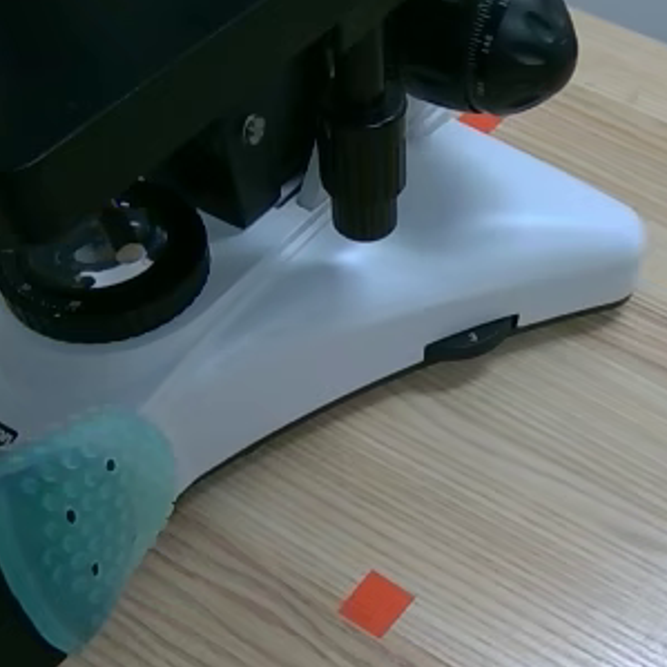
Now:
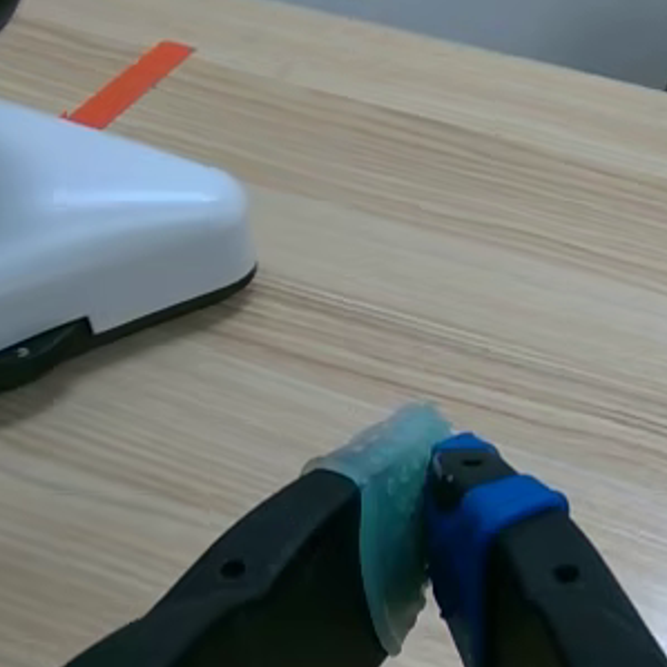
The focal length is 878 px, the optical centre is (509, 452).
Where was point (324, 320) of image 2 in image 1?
out of view
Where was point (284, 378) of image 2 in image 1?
[653, 385]
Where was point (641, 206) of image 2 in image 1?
out of view
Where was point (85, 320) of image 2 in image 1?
[516, 317]
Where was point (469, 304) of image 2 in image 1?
out of view
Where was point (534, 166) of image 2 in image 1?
out of view
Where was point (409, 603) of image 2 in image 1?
on the gripper
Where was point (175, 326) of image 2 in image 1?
[563, 326]
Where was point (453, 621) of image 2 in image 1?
on the gripper
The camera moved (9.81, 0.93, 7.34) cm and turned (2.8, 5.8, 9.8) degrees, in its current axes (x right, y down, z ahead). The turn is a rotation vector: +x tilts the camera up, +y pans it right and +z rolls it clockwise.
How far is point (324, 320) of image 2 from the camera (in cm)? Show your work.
In image 1: out of view, so can't triangulate
Estimated depth ≈ 32.5 cm
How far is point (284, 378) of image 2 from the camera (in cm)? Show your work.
In image 1: (653, 385)
Lens distortion: small
With the camera's turn undone = (653, 385) rotated by (-2.8, -5.8, -9.8) degrees = (553, 413)
Parallax in x = 553 - 284 = 269 px
Pixels from centre = 553 - 509 = 44 px
Depth = (focal length * move right - pixels from centre * move ahead) / parallax = (878 * 9.81 - 44 * 7.34) / 269 = (8613.18 - 322.96) / 269 = 8290.22 / 269 = 30.8 cm
